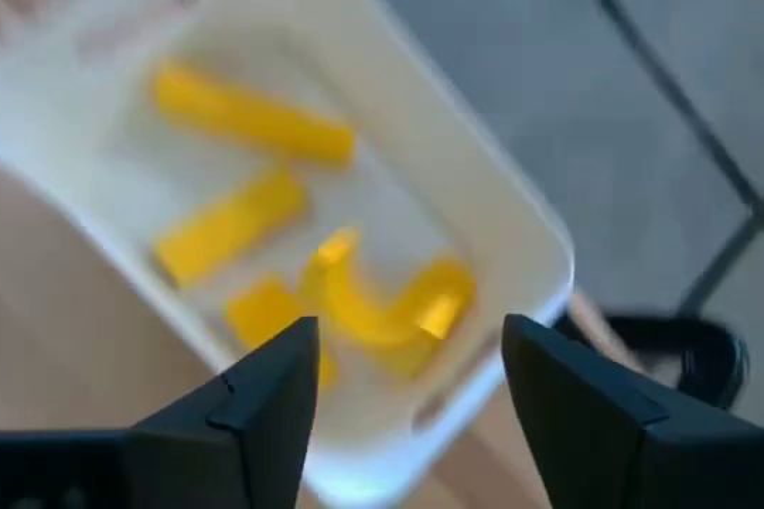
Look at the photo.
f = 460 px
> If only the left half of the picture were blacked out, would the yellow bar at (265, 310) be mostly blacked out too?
yes
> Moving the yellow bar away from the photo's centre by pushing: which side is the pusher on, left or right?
right
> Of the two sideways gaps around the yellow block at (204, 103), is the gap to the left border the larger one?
no
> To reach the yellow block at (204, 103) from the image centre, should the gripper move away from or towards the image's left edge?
towards
